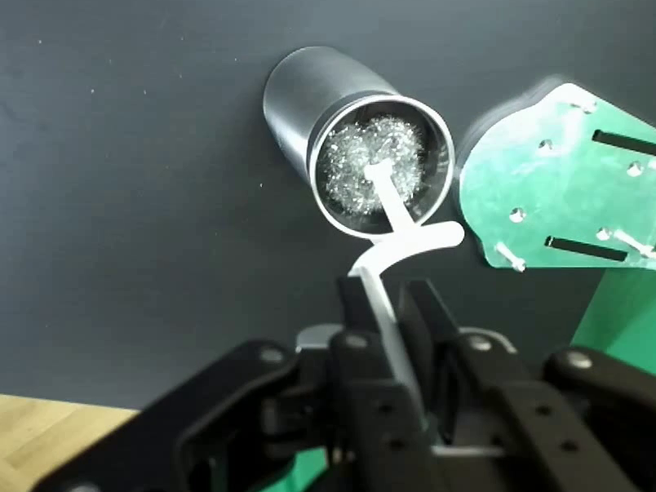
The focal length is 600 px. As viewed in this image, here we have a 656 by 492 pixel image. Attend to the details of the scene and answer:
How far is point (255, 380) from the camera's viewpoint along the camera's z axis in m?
0.110

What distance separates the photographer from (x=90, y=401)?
2.098 feet

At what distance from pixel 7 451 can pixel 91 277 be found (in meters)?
1.242

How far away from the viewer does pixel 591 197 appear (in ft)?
2.050

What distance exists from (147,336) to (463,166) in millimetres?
367

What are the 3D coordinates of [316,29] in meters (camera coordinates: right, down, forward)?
(-0.011, -0.191, 0.531)

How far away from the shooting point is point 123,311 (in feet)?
1.981

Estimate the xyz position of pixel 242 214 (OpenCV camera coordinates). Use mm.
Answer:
(-85, -31, 587)

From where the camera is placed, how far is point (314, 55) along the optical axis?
0.503m

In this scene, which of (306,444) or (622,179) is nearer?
(306,444)

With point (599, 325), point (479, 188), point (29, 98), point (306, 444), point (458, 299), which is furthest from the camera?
point (599, 325)

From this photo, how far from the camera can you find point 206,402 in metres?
0.103

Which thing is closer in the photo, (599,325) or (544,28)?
(544,28)

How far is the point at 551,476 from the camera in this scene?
8.4cm

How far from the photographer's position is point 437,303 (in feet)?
0.501

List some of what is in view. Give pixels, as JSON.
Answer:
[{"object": "flask", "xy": [315, 97]}, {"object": "bottle brush", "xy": [401, 244]}]

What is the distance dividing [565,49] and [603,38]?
0.122 feet

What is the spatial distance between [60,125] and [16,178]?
6.7cm
